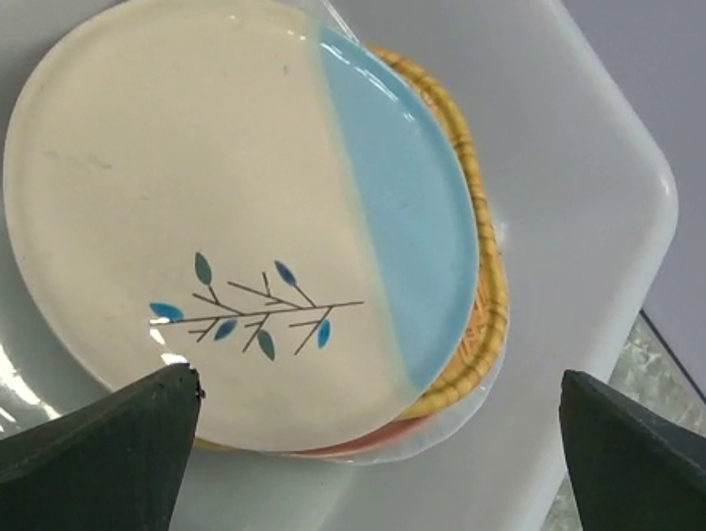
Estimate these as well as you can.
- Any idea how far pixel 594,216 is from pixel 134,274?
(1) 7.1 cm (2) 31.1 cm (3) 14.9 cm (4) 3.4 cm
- (2) 31.1 cm
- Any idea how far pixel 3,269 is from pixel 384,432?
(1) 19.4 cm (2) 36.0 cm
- (1) 19.4 cm
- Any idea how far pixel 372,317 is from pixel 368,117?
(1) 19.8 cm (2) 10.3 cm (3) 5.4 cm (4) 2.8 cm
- (2) 10.3 cm
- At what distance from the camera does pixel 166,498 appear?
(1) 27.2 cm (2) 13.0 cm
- (2) 13.0 cm
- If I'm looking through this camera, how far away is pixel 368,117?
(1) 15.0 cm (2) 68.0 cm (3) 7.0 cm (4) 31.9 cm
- (4) 31.9 cm
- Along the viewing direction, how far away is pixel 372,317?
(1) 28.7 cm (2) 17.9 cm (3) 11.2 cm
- (1) 28.7 cm
